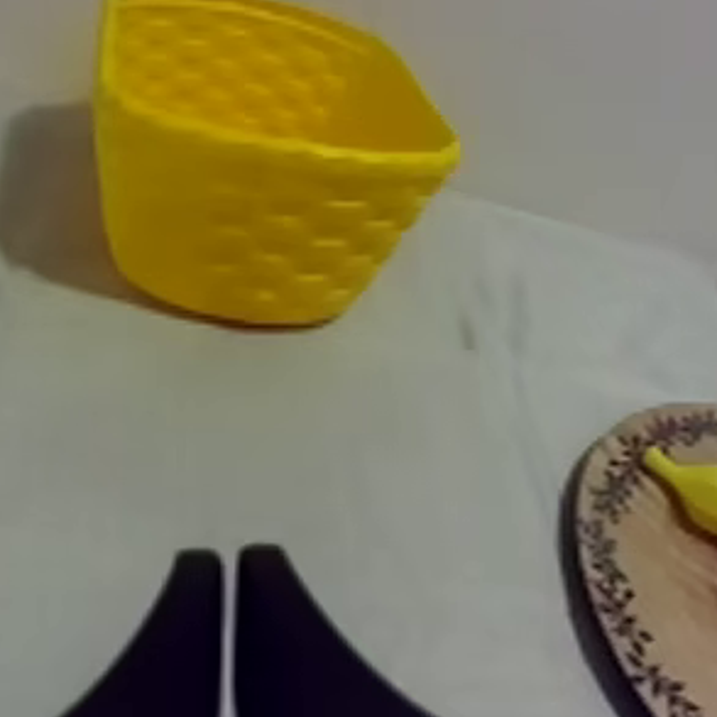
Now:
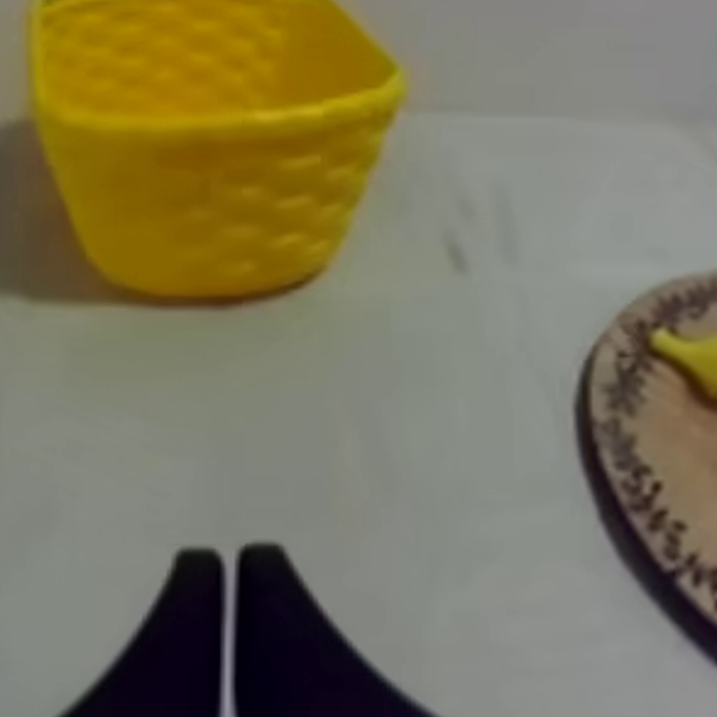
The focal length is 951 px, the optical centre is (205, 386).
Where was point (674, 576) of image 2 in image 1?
[635, 682]
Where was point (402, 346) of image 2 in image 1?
[402, 408]
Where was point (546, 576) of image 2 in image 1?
[508, 658]
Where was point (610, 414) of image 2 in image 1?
[595, 516]
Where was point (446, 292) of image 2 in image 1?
[452, 367]
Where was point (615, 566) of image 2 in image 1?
[576, 663]
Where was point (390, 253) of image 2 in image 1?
[404, 317]
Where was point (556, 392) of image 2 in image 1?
[544, 486]
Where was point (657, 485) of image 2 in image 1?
[629, 593]
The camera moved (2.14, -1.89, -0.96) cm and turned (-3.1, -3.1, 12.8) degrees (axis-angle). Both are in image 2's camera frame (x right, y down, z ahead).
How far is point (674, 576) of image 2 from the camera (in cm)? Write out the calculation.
Same point in image 1: (635, 682)
Lens distortion: too large to triangulate
Estimated depth ≈ 35.2 cm
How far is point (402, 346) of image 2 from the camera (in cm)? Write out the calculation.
Same point in image 1: (402, 408)
Lens distortion: small
Corrected for the turn = (402, 408) rotated by (3.1, 3.1, -12.8) degrees = (450, 306)
Disparity in x = 450 − 402 = 48 px
Pixels from centre = 450 − 205 = 245 px
Depth = (focal length × move right − pixels from centre × move ahead) / disparity = (951 × 2.14 − 245 × (-0.96)) / 48 = (2035.14 − (-235.2)) / 48 = 2270.34 / 48 = 47.3 cm
